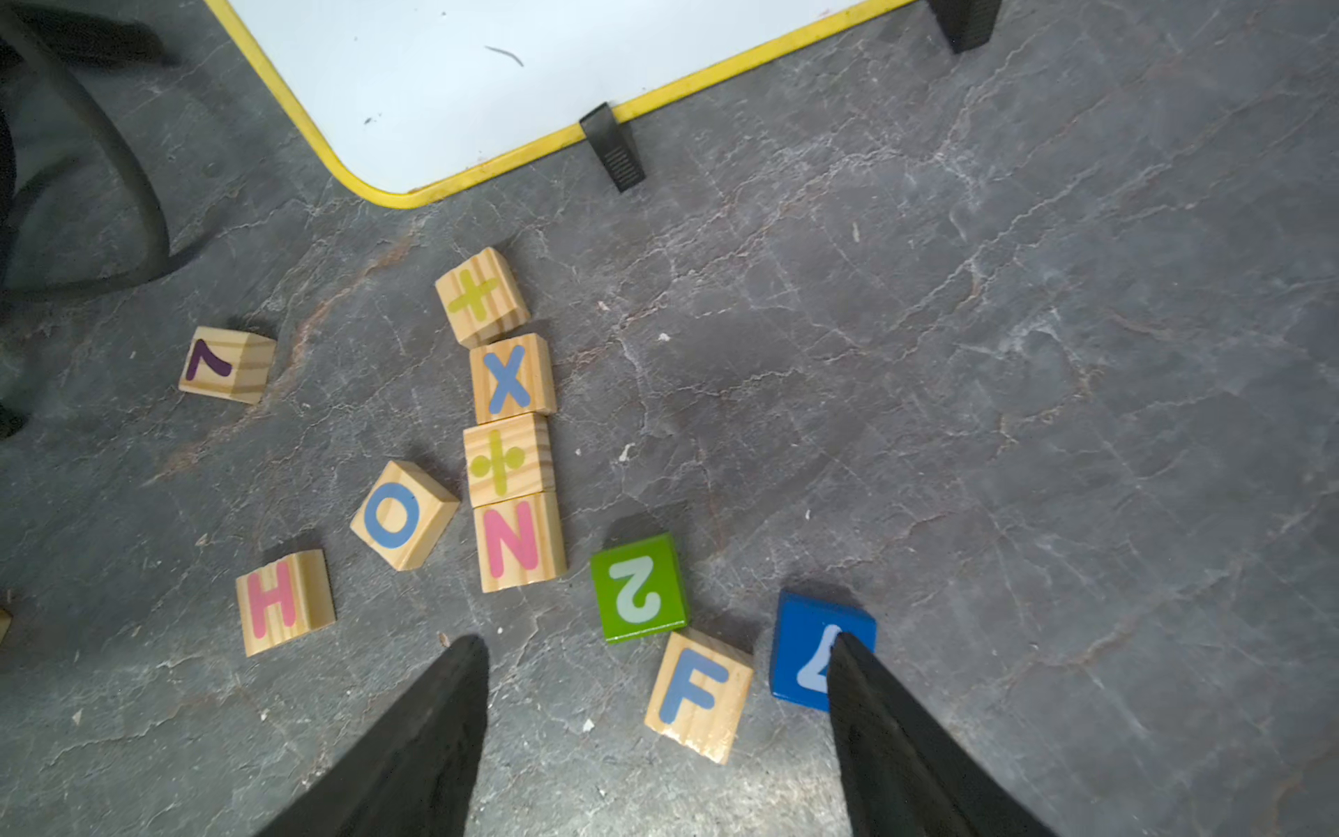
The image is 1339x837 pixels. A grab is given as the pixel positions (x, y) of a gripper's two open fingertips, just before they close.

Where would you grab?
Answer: [[373, 475], [459, 552]]

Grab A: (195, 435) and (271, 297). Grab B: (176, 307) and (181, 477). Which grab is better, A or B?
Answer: A

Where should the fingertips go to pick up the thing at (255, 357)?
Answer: [[215, 435], [262, 302]]

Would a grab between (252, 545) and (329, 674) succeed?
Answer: Yes

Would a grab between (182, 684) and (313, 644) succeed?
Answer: No

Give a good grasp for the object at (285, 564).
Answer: [[290, 533], [299, 670]]

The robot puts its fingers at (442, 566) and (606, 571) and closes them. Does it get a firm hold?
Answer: No

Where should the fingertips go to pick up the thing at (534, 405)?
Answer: [[440, 436], [598, 409]]

